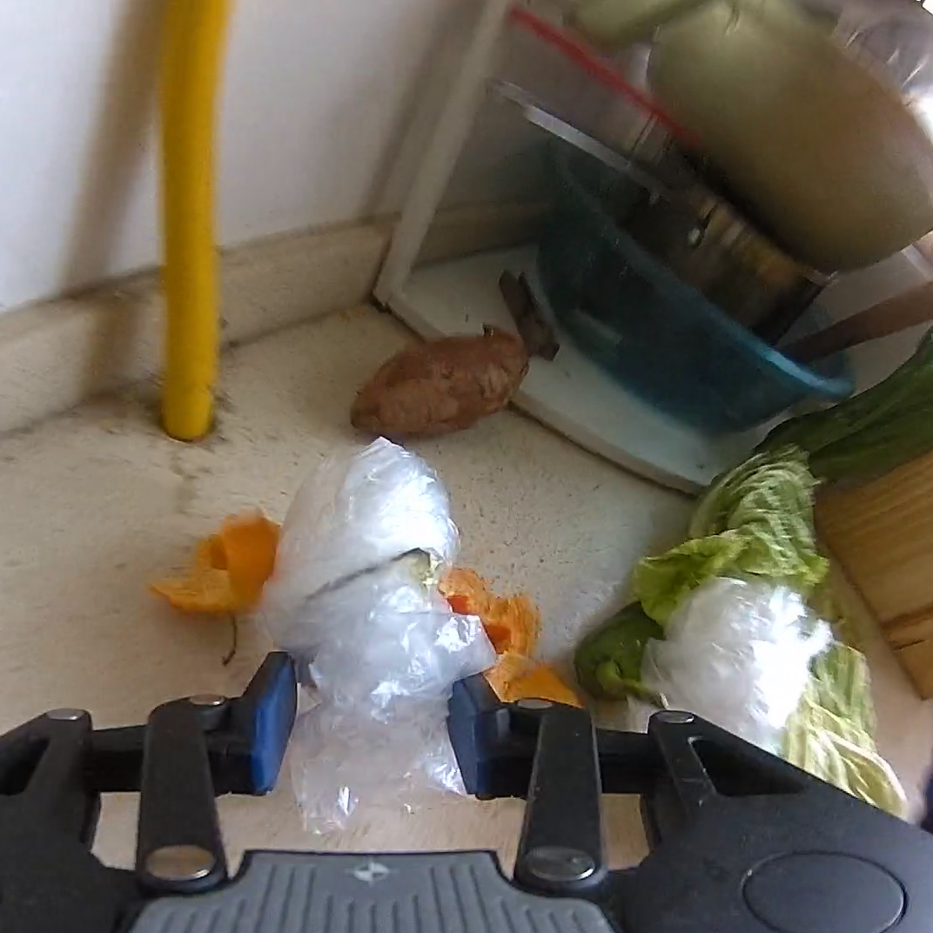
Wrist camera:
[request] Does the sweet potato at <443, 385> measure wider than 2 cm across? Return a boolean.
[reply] True
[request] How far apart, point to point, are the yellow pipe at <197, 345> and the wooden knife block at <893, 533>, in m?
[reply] 0.392 m.
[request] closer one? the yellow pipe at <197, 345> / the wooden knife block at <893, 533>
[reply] The yellow pipe.
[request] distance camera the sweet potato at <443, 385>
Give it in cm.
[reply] 25.8 cm.
